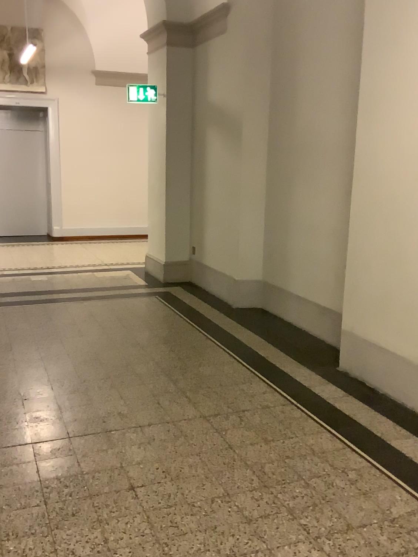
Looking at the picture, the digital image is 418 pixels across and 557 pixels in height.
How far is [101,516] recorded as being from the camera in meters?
2.55

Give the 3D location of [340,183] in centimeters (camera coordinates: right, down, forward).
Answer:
(107, -78, 483)

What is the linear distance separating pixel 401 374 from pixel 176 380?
1.49 meters

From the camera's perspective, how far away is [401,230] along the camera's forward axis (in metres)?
3.74

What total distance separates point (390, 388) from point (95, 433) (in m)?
1.92

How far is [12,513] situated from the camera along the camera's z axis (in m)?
2.54

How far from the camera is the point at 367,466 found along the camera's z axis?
3033 millimetres

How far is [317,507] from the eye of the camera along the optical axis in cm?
266

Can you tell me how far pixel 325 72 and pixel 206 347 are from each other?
2.42 m

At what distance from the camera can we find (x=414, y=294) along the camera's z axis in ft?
12.0

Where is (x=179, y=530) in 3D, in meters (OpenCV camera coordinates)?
(-0.13, 1.05, 2.48)

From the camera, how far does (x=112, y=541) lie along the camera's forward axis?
2.39 m

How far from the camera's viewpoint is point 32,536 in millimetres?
2401

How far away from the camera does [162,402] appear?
12.3 feet

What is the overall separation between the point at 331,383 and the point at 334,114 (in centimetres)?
214

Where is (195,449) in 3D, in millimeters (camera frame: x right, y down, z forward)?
(-72, 915, 3159)

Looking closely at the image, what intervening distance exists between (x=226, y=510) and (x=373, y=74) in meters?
2.87
